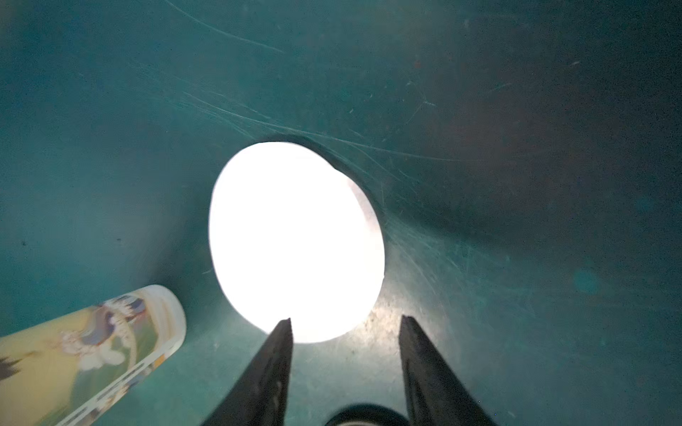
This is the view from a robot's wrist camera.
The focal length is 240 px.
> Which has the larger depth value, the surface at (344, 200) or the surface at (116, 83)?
Probably the surface at (116, 83).
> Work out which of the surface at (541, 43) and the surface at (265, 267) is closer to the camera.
The surface at (541, 43) is the nearer one.
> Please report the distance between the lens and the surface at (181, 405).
Somewhere near 8.4 in.
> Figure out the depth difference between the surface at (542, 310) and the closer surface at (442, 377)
It's 2.9 in deeper.
